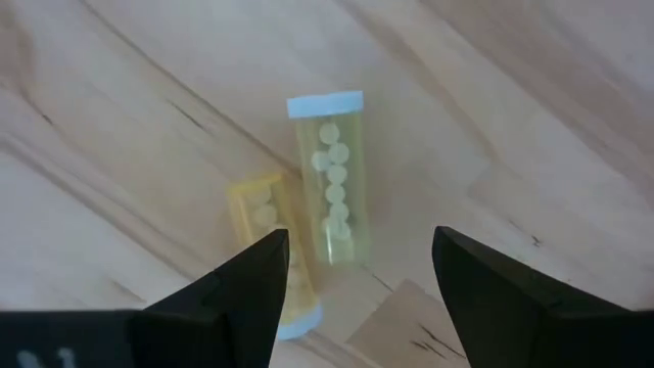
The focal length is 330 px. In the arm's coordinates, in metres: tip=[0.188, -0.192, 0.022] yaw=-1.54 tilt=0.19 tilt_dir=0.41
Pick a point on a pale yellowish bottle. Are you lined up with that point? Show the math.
Pale yellowish bottle: at (325, 112)
Spot straight below the gripper: (360, 219)
Offset right in the image: about -0.013 m
Offset up in the image: about 0.042 m
Image right, in the arm's axes = (cos(yaw), sin(yaw)) = (cos(-1.54), sin(-1.54)) = (0.031, -1.000)
Image up, in the arm's axes = (-sin(yaw), cos(yaw)) = (1.000, 0.031)
Move = offset right * image right + offset up * image up = -0.013 * (0.031, -1.000) + 0.042 * (1.000, 0.031) = (0.042, 0.014) m
Target = tip + move = (0.188, -0.192) + (0.042, 0.014) = (0.230, -0.178) m
Length of the move = sqrt(0.042^2 + 0.014^2) = 0.044 m
Lined up (within 0.02 m)? 0.044 >= 0.02, so no
